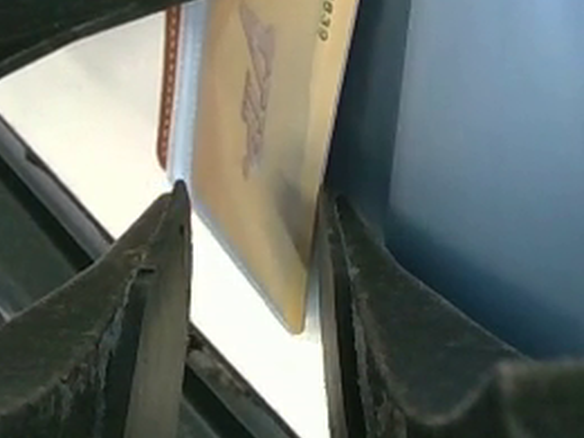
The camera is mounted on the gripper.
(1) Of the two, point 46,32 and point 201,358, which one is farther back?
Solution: point 201,358
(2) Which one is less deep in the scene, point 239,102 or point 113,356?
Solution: point 113,356
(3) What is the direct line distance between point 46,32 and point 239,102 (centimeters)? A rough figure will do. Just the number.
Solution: 4
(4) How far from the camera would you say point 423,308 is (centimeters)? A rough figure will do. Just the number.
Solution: 10
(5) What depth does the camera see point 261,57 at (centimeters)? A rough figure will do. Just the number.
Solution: 15
